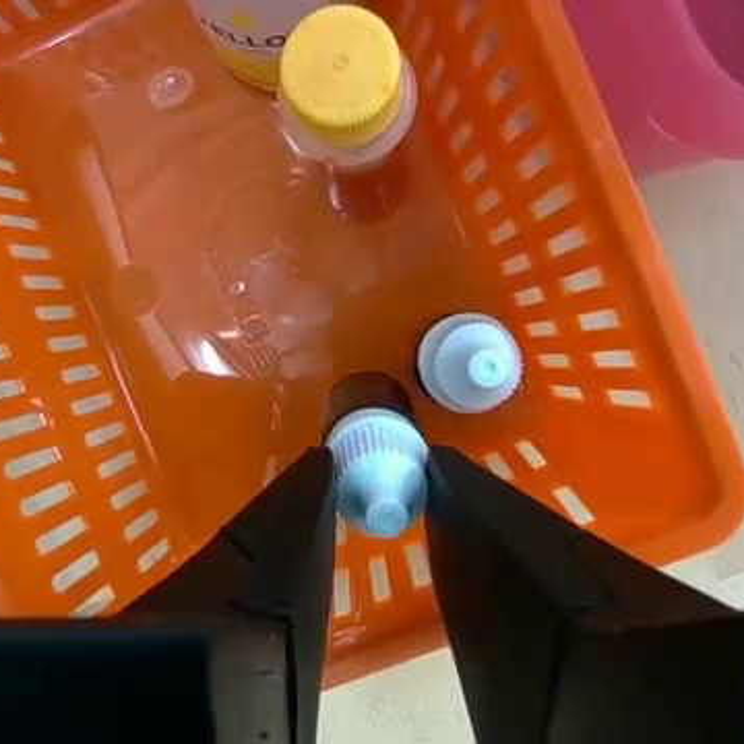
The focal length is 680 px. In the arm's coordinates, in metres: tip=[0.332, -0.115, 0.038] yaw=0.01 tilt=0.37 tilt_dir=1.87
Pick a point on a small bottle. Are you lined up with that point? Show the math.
Small bottle: at (344, 73)
Going straight down, the gripper lands at: (396, 485)
Offset right in the image: about -0.006 m
Offset up in the image: about 0.057 m
Image right, in the arm's axes = (cos(yaw), sin(yaw)) = (cos(0.01), sin(0.01)) = (1.000, 0.010)
Image up, in the arm's axes = (-sin(yaw), cos(yaw)) = (-0.010, 1.000)
Move = offset right * image right + offset up * image up = -0.006 * (1.000, 0.010) + 0.057 * (-0.010, 1.000) = (-0.007, 0.057) m
Goal = tip + move = (0.332, -0.115) + (-0.007, 0.057) = (0.325, -0.058) m
Distance to move = sqrt((-0.007)^2 + 0.057^2) = 0.057 m
Lined up (within 0.02 m)? 0.057 >= 0.02, so no
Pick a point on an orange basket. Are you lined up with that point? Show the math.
Orange basket: at (122, 296)
Going straight down, the gripper lands at: (396, 485)
Offset right in the image: about -0.065 m
Offset up in the image: about 0.036 m
Image right, in the arm's axes = (cos(yaw), sin(yaw)) = (cos(0.01), sin(0.01)) = (1.000, 0.010)
Image up, in the arm's axes = (-sin(yaw), cos(yaw)) = (-0.010, 1.000)
Move = offset right * image right + offset up * image up = -0.065 * (1.000, 0.010) + 0.036 * (-0.010, 1.000) = (-0.065, 0.035) m
Goal = tip + move = (0.332, -0.115) + (-0.065, 0.035) = (0.267, -0.080) m
Distance to move = sqrt((-0.065)^2 + 0.035^2) = 0.074 m
Lined up (within 0.02 m)? 0.074 >= 0.02, so no
